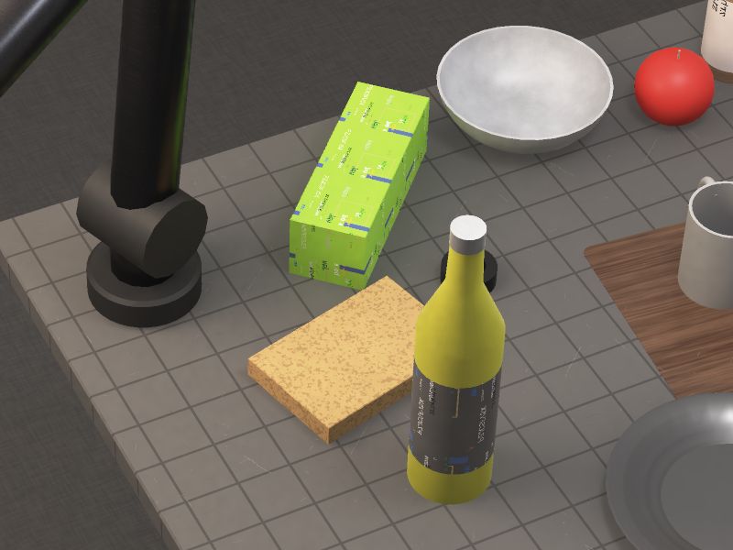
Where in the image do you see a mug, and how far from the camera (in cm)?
(708, 246), 252.4 cm

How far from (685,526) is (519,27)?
0.642m

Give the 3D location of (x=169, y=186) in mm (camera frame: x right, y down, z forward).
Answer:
(-179, -81, 2453)

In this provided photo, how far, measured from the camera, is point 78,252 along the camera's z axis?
8.538 feet

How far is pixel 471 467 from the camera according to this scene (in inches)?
92.86

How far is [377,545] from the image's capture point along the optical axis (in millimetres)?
2350

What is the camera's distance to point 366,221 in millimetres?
2542

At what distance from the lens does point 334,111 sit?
3785 mm

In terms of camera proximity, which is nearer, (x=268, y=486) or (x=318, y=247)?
(x=268, y=486)

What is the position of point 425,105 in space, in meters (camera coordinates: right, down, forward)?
(0.058, -0.167, 2.665)

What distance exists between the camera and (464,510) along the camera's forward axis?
2.383 metres

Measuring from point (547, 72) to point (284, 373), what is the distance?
0.514m

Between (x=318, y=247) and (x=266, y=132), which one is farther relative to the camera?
(x=266, y=132)

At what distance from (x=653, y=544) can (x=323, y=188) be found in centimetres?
48.7

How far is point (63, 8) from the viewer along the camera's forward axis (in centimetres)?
216.8

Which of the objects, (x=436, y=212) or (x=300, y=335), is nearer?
(x=300, y=335)

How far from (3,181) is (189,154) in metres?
0.258

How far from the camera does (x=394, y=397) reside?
2466 millimetres

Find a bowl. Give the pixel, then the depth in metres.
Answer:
(524, 88), 2.789 metres
